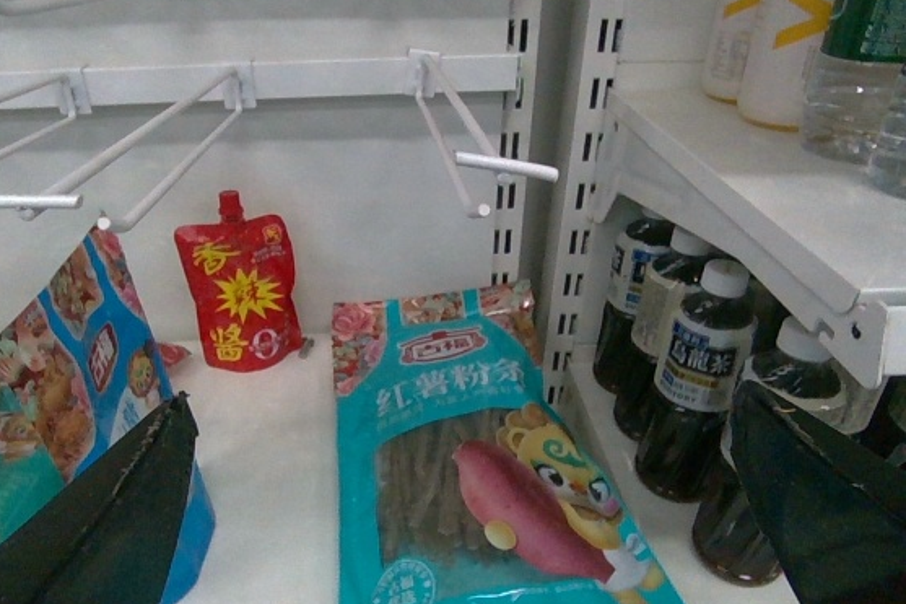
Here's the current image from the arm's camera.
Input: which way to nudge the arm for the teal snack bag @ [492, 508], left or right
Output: Looks like right.
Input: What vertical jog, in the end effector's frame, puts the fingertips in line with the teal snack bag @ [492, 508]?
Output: Go 26.7 cm down.
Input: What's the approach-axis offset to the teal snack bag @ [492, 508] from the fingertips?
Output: 20.7 cm forward.
